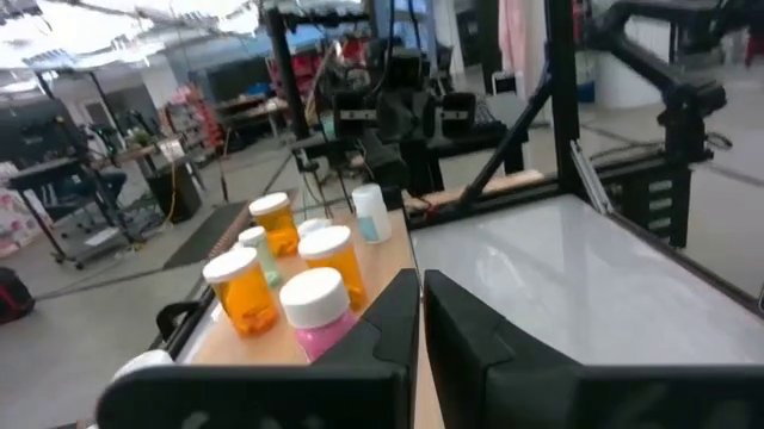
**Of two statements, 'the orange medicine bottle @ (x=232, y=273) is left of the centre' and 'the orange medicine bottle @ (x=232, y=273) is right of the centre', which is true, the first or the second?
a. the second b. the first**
b.

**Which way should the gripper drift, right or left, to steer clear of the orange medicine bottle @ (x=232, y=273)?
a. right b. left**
a.

